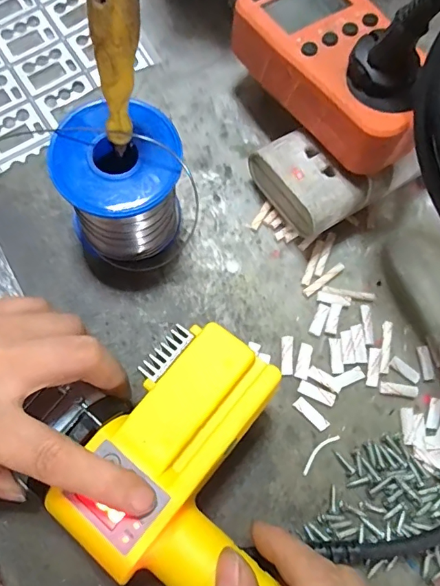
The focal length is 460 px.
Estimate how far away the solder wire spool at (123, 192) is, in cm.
25.0
